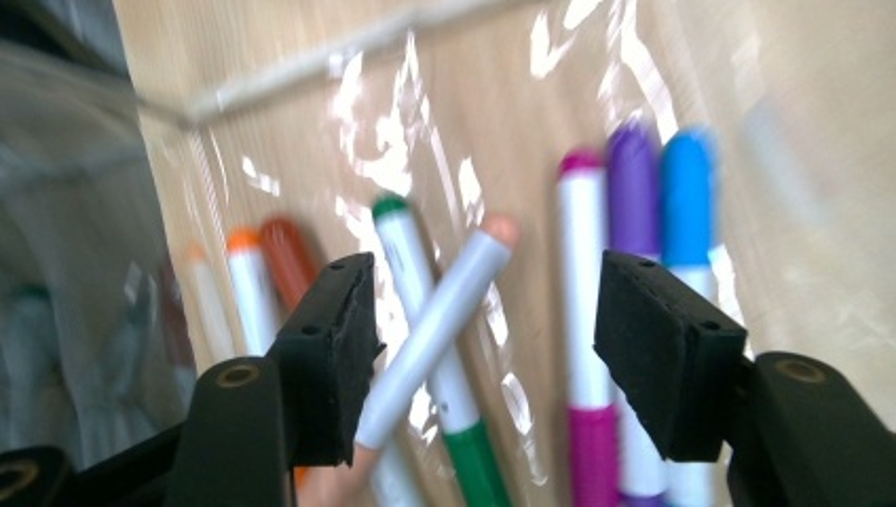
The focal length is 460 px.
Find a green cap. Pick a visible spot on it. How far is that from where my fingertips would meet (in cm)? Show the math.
Where the fingertips would meet: at (483, 280), depth ≈ 11.2 cm
Green cap: at (468, 446), depth ≈ 16.2 cm
Ahead = object depth - fingertip depth = 16.2 - 11.2 = 5.0 cm
Right of the fingertips ≈ -0.1 cm
Down from the fingertips ≈ 6.2 cm
Total distance = sqrt(ahead^2 + right^2 + down^2) = sqrt(5.0^2 + (-0.1)^2 + 6.2^2) = 8.0 cm
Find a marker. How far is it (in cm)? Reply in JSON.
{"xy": [588, 410], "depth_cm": 15.6}
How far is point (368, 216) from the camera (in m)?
0.183
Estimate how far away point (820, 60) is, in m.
0.162
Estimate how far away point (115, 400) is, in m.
0.213
